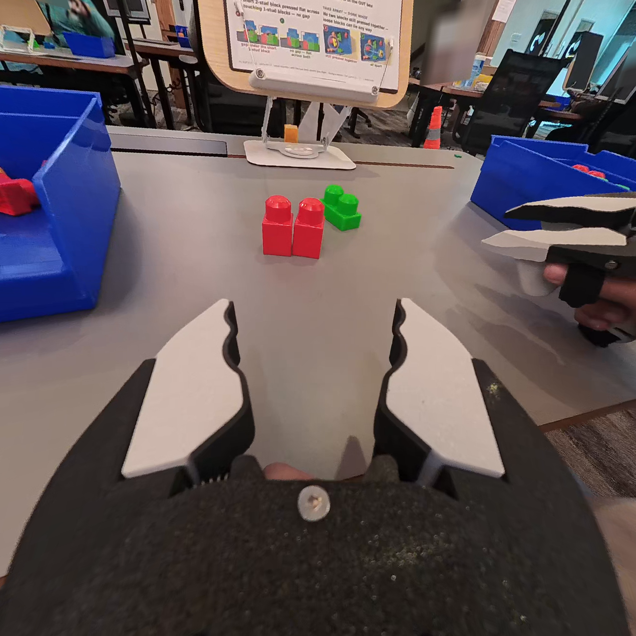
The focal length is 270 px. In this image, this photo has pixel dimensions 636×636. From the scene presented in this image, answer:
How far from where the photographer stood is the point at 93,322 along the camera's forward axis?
210mm

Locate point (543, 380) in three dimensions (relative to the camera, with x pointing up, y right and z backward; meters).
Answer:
(-0.052, 0.187, -0.221)

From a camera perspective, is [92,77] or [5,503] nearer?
[5,503]

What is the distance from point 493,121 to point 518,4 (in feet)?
16.45

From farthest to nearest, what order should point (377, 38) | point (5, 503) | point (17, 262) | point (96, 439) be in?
point (377, 38)
point (17, 262)
point (5, 503)
point (96, 439)

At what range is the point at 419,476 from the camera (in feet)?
0.22

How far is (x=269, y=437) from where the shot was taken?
16.5 cm

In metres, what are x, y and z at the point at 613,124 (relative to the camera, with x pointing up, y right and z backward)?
(1.725, 2.631, -2.378)

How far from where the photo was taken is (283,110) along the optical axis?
1.65m

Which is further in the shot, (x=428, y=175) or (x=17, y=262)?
(x=428, y=175)

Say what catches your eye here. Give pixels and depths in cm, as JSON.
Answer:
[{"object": "red block", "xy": [15, 196], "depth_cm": 28.5}, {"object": "table", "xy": [179, 275], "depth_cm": 26.1}]

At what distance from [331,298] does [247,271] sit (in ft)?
0.30

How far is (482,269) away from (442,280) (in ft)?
0.23

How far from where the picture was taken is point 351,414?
0.18m

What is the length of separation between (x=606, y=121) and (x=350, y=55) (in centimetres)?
346.8

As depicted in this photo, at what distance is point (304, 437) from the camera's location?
0.549 feet

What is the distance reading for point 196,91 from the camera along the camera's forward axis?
1.58 m

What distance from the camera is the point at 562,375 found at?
228 millimetres
